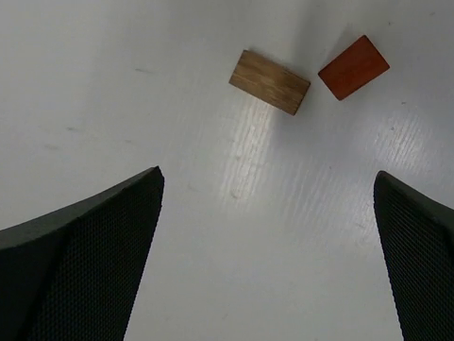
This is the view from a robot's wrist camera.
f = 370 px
Operator: Is the straight-line separation between the reddish-brown block at x=355, y=67 and the gripper's fingertips at most 0.3 meters?
Robot: yes
Operator: Getting the reddish-brown block at x=355, y=67 to the tan block at x=271, y=83 means moving it which way on screen, right or left?
Robot: left
